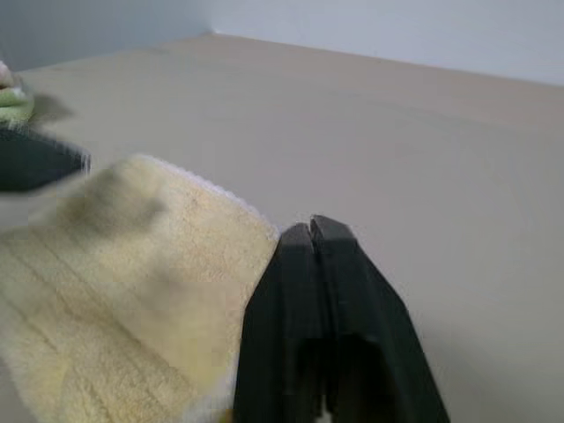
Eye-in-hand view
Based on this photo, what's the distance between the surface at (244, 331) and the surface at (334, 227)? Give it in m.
Approximately 0.036 meters
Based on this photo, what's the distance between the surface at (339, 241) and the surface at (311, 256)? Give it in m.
Approximately 0.008 meters
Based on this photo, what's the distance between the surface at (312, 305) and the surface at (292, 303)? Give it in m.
Approximately 0.004 meters
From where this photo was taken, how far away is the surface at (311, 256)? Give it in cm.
Approximately 7.4 centimeters
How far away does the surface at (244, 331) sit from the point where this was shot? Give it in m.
Approximately 0.061 meters
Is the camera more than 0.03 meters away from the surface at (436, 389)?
Yes
